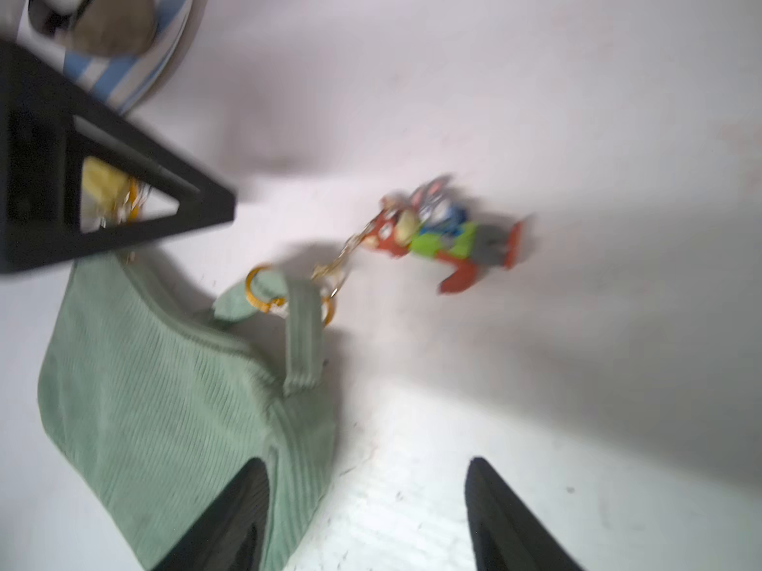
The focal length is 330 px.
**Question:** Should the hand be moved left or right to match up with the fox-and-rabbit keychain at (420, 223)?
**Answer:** Confirmed: right.

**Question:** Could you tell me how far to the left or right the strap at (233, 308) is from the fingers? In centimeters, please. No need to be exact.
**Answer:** Around 9 centimeters to the left.

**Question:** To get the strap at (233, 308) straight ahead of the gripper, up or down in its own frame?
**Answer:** Shift down.

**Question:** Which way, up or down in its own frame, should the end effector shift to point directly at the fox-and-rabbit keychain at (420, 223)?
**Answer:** The gripper should go up.

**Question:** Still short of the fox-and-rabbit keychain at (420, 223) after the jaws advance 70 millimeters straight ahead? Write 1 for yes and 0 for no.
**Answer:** 1

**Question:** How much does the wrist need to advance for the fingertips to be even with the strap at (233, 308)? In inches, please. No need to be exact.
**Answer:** I'd say 5 inches.

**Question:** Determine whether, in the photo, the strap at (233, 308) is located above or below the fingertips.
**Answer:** The strap at (233, 308) appears above the fingertips in the photo.

